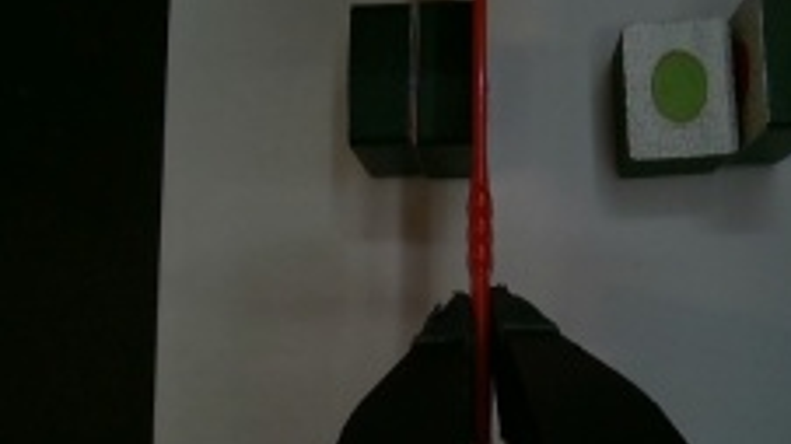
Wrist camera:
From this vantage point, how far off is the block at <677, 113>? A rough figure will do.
19 cm
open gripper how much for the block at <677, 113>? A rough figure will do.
4 cm
